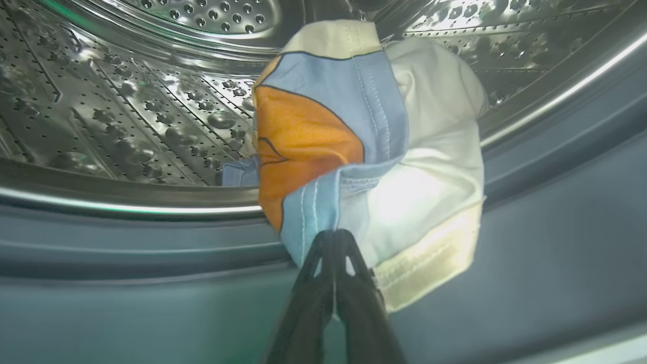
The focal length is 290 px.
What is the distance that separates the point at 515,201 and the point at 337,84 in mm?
88

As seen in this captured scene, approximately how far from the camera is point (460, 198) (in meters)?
0.104

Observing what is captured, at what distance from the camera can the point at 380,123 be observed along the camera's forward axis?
0.123m

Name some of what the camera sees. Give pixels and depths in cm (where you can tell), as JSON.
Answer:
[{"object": "bunched garment", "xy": [372, 145], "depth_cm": 12.2}, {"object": "steel drum", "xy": [114, 99]}, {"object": "grey-blue rubber ring", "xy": [554, 229]}]

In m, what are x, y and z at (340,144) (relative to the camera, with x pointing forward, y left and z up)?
(0.120, -0.007, 0.015)

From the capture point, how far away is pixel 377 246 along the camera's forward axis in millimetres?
112

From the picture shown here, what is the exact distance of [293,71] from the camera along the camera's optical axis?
13.2 cm

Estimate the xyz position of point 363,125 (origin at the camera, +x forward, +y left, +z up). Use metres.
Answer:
(0.125, -0.018, 0.024)

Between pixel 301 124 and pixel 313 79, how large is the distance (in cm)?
2.3

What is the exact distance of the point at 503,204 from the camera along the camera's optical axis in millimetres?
109

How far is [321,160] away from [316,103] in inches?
1.06

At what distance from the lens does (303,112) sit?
125 mm

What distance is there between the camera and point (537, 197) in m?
0.103

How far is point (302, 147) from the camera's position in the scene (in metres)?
0.120

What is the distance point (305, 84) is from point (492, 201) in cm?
9.3
